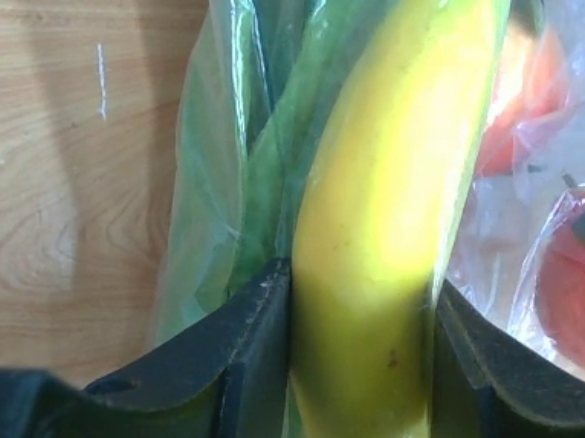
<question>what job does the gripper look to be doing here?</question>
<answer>It seems to be picking up or bagging produce with plastic bags around.</answer>
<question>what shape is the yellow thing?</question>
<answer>Long and slightly curved</answer>
<question>Estimate, in the real 3D scene, the distance from the spot at (388,116) to the spot at (171,132).</question>
<answer>About 91 mm</answer>
<question>Based on this photo, what's the distance between the yellow banana seen at (390,171) and the spot at (397,130)?</question>
<answer>About 9 mm</answer>
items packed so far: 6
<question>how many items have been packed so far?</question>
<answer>6 items</answer>
<question>The spot at (468,385) from the spot at (78,17), distance?</question>
<answer>About 154 mm</answer>
<question>Order the yellow banana seen at (390,171) and the spot at (246,8) by distance to the camera: which is closest?</question>
<answer>The yellow banana seen at (390,171)</answer>
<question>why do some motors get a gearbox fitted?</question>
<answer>A reduction gearbox trades speed for more torque at the output.</answer>
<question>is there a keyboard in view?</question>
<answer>No, no keyboard</answer>
